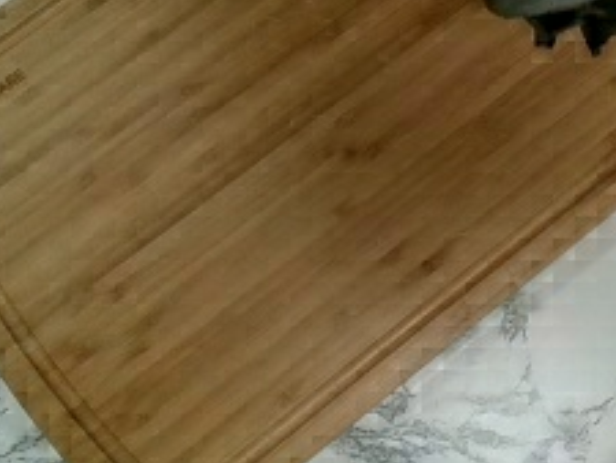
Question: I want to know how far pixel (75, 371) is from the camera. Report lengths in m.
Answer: 0.445 m

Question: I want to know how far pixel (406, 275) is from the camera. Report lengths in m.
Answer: 0.423 m

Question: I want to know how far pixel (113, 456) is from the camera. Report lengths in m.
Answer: 0.435 m

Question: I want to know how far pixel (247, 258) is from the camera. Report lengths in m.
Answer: 0.438 m

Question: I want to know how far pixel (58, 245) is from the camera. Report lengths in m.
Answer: 0.457 m

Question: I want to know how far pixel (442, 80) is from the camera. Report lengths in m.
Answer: 0.436 m

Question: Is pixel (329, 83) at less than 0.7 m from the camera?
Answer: yes

